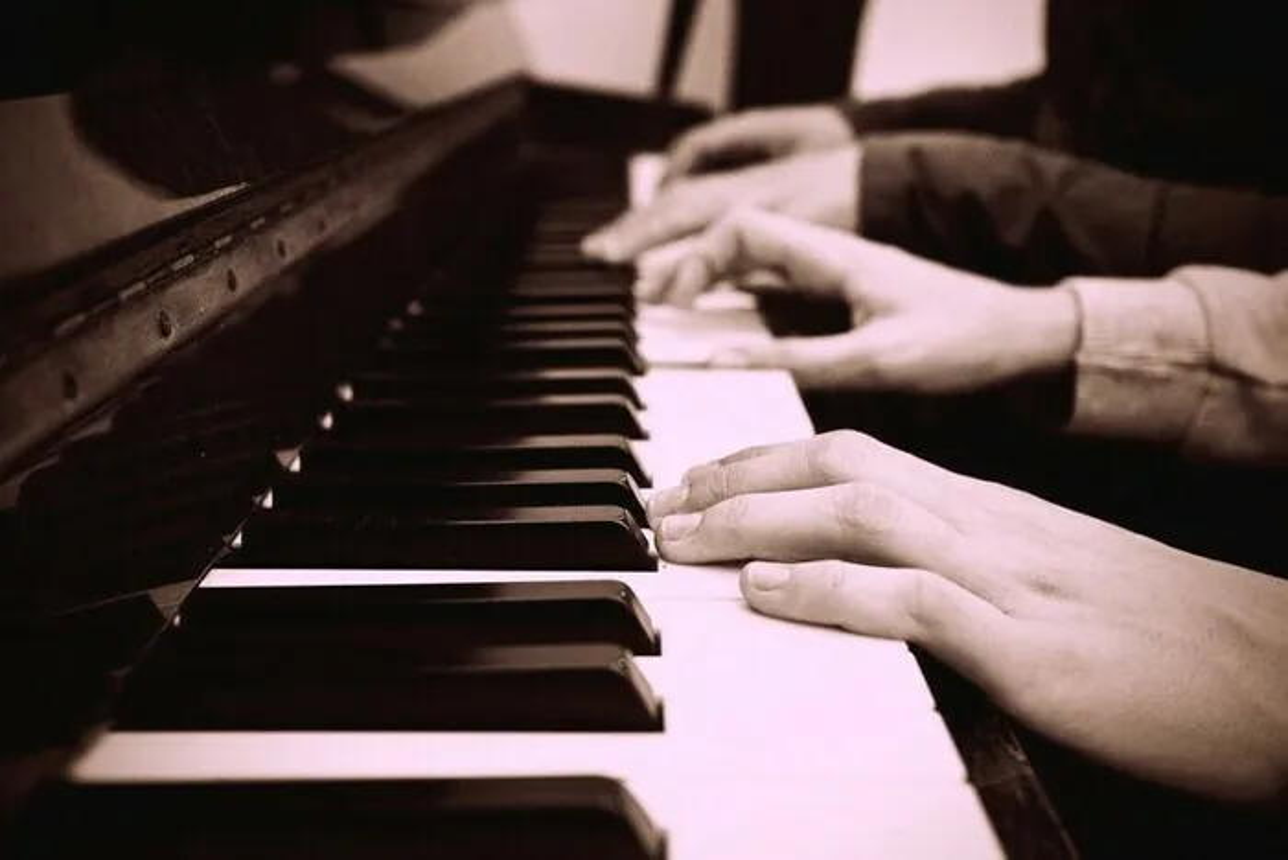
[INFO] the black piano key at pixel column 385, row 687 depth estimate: 27 centimetres.
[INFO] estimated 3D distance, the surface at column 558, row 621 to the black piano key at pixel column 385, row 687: 3 centimetres.
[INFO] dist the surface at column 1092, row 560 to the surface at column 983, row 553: 2 centimetres.
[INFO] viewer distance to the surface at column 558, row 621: 29 centimetres.
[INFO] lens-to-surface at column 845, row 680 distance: 28 centimetres.
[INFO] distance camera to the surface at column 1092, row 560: 31 centimetres.
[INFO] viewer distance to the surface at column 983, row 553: 31 centimetres.
